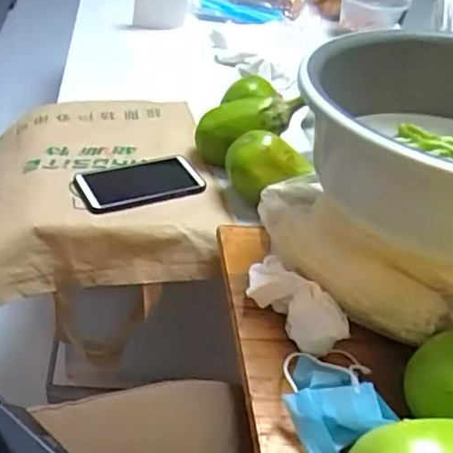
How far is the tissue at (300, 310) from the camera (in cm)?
52.0
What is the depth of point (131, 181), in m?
0.71
